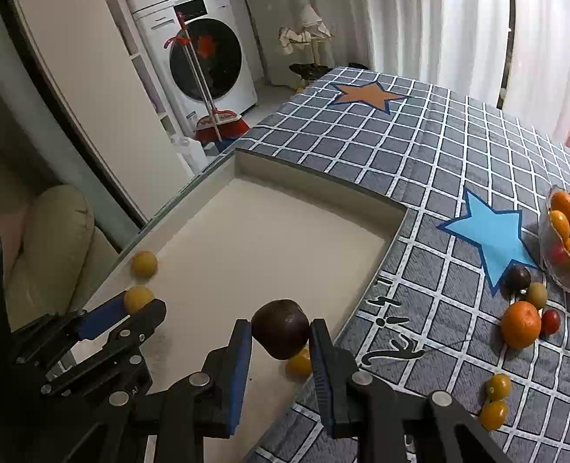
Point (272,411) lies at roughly 15.9 cm from the camera.
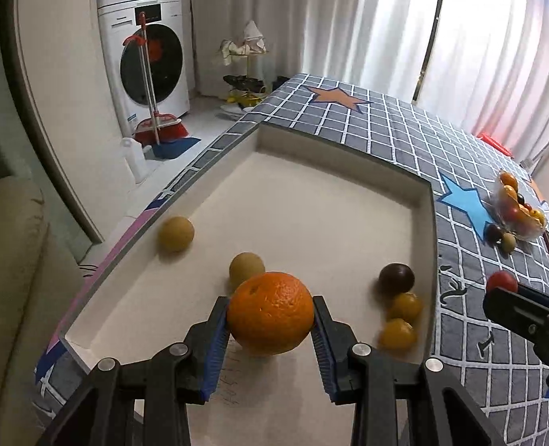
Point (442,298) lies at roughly 17.3 cm from the camera.
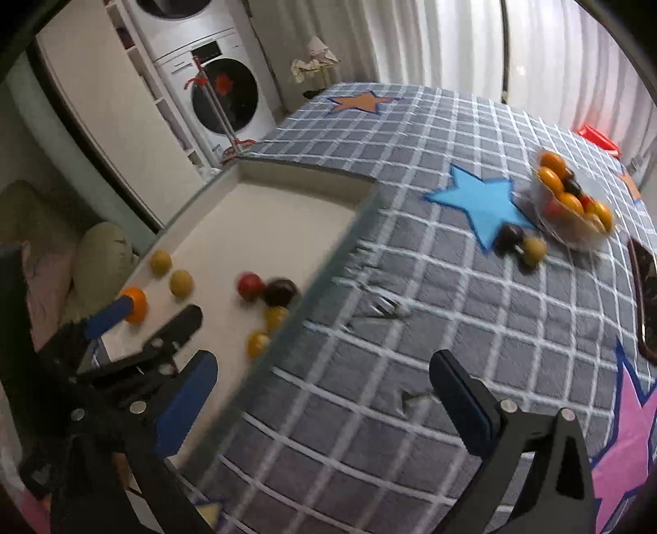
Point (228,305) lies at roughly 21.5 cm from the camera.
